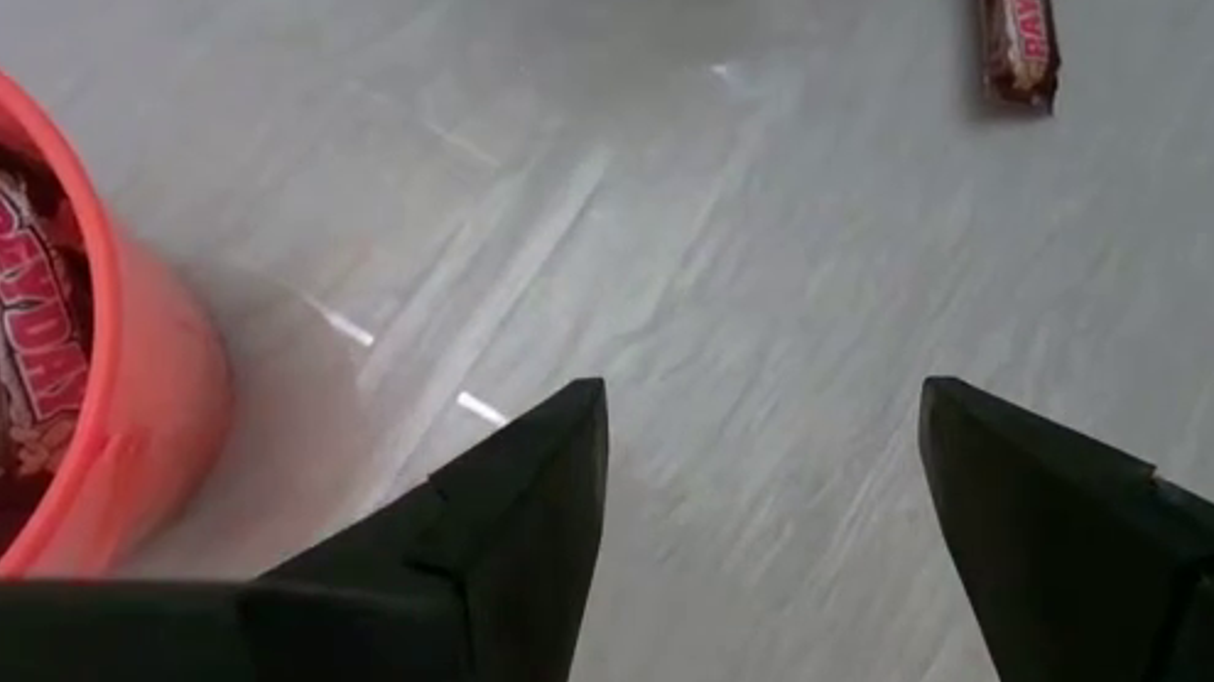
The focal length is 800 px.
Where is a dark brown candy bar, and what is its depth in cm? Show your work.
Position in the image: (1021, 57)
Edges: (982, 12), (1050, 8)
Span in pixels = √((1050 - 982)² + (12 - 8)²) = 68 px
Physical span ≈ 2.9 cm
Depth = focal length × physical span / span in pixels = 800 × 2.9 / 68 = 34.1 cm
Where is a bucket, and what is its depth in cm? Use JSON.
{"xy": [155, 406], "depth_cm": 17.1}
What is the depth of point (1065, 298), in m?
0.320
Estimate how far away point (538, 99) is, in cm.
29.3
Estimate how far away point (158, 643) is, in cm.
3.5
